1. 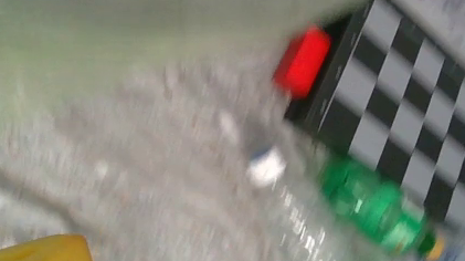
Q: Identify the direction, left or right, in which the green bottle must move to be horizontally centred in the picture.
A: left
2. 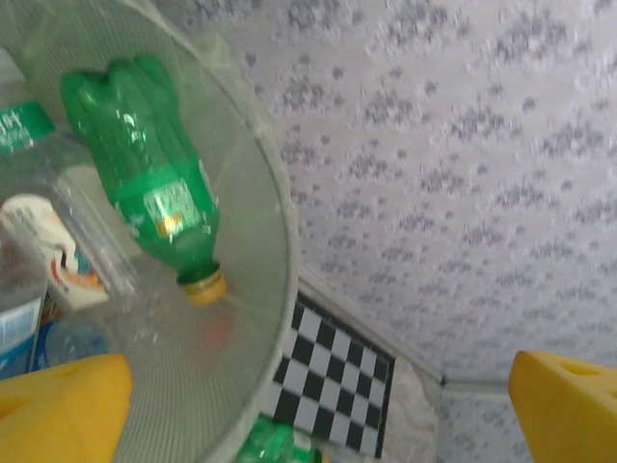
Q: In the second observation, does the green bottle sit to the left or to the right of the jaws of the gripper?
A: left
